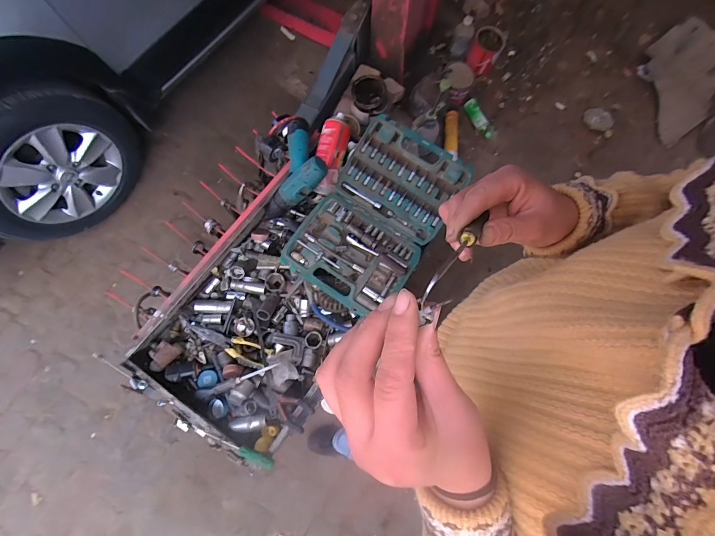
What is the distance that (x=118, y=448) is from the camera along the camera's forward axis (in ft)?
4.17

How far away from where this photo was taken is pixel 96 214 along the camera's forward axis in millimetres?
1457

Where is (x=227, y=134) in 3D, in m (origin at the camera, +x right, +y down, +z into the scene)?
(-0.598, -0.619, 1.609)

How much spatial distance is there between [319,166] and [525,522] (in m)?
0.63

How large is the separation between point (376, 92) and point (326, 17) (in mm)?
676

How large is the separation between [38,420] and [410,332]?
1.72 meters

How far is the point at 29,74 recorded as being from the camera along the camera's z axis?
0.99 m

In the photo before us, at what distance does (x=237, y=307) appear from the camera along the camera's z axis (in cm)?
75.6

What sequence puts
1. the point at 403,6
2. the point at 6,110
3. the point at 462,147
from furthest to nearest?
the point at 462,147 > the point at 403,6 > the point at 6,110

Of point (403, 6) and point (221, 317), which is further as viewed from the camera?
point (403, 6)

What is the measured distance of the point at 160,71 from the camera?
4.337 feet

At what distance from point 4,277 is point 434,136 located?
72.37 inches

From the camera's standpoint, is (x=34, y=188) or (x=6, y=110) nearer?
(x=6, y=110)

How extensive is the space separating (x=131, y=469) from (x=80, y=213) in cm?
98.2

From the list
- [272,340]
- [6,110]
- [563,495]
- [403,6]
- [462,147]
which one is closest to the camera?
[563,495]

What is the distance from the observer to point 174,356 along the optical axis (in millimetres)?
705

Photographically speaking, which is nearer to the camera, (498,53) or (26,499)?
(26,499)

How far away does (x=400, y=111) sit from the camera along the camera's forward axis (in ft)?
5.25

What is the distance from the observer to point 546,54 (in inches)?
74.62

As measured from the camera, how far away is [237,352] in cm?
70.8

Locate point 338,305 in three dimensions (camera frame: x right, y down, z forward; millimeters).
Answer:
(-38, 78, 714)

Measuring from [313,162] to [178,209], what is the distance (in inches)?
41.77

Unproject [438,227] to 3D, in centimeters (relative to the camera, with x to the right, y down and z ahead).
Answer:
(17.3, -8.6, 72.1)
